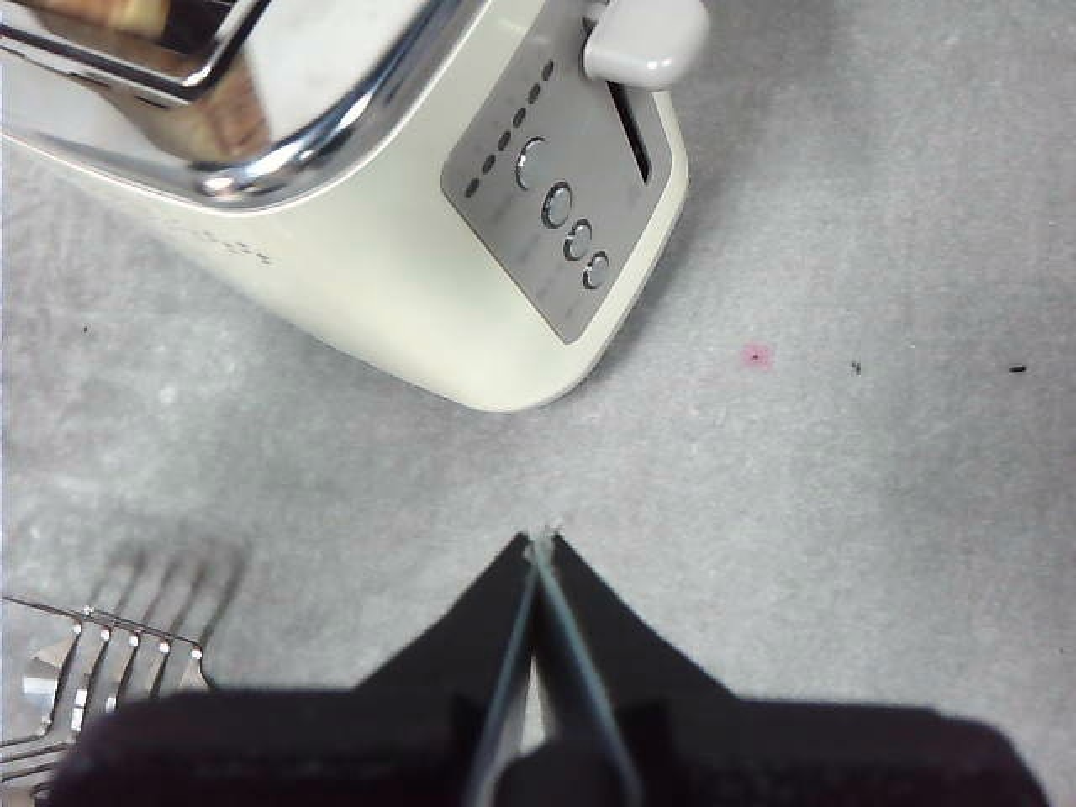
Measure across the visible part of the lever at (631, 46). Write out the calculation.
Actual size ≈ 3.1 cm
Edges: (585, 46), (705, 46)
Size in pixels = 705 - 585 = 120 px
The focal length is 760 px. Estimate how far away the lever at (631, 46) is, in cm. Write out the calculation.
Distance from the camera = focal length · actual size / size in pixels = 760 · 3.1 / 120 = 19.6 cm
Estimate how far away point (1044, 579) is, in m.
0.249
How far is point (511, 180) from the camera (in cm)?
20.9
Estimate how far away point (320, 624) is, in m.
0.333
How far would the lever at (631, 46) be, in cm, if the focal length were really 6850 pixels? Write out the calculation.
Distance from the camera = focal length · actual size / size in pixels = 6850 · 3.1 / 120 = 177.0 cm
